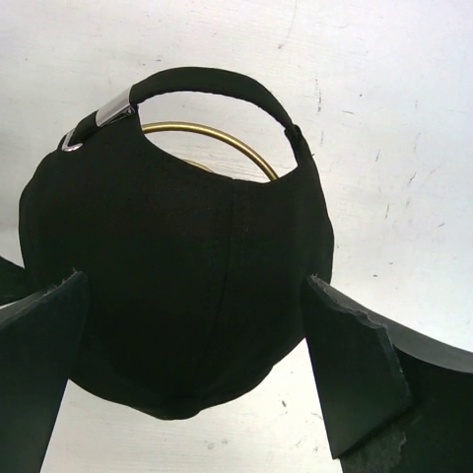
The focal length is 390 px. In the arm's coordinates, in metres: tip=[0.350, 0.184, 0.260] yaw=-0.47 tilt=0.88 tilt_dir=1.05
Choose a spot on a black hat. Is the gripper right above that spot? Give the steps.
Black hat: pixel (195, 256)
Going straight down, the gripper lands at: (193, 285)
Gap right in the image ≈ 0.000 m
Gap up in the image ≈ 0.011 m
Image right, in the arm's axes = (cos(yaw), sin(yaw)) = (cos(-0.47), sin(-0.47)) = (0.892, -0.453)
Image up, in the arm's axes = (-sin(yaw), cos(yaw)) = (0.453, 0.892)
Move = gap right × image right + gap up × image up = 0.000 × (0.892, -0.453) + 0.011 × (0.453, 0.892) = (0.005, 0.010) m
Target = tip + move = (0.350, 0.184) + (0.005, 0.010) = (0.355, 0.194) m
Length of the move = √(0.005² + 0.010²) = 0.011 m
Lined up (within 0.02 m)? 0.011 < 0.02, so yes
